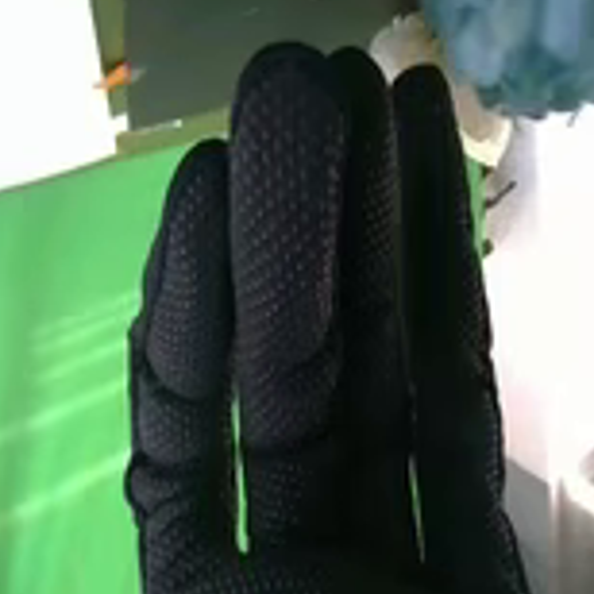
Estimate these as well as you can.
> Camera-to-spot at (144,190) range, in cm?
I'd say 108.3 centimetres.
> Camera-to-spot at (117,252) range, in cm?
I'd say 108.4 centimetres.
> Camera-to-spot at (90,345) range, in cm?
I'd say 109.8 centimetres.
